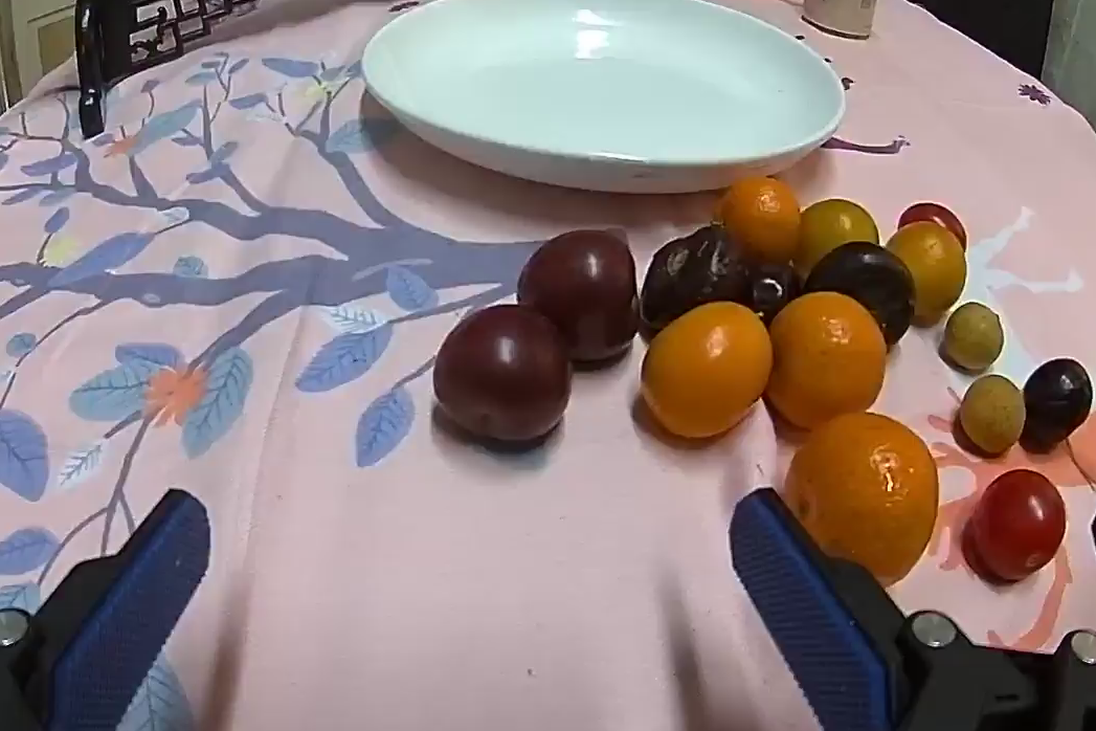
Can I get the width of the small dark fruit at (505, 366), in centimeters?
3.7
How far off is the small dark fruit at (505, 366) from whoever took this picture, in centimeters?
16.8
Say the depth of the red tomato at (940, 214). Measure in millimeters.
214
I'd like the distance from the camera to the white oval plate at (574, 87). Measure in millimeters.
347
